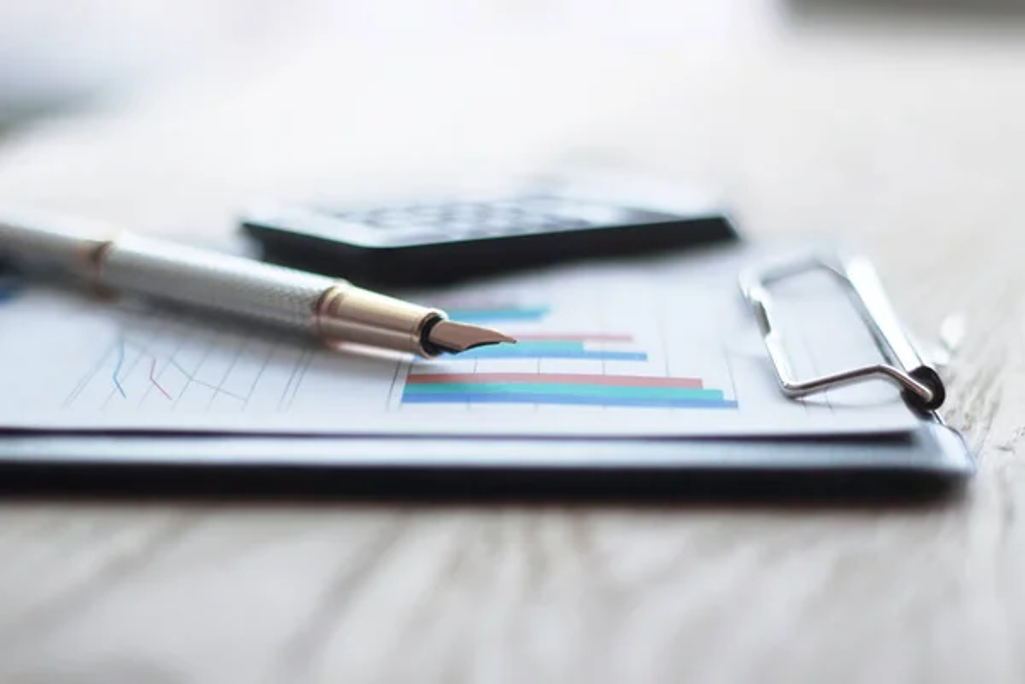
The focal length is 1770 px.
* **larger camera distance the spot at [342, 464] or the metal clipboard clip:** metal clipboard clip
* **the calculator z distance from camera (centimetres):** 45
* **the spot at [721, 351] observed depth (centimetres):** 38
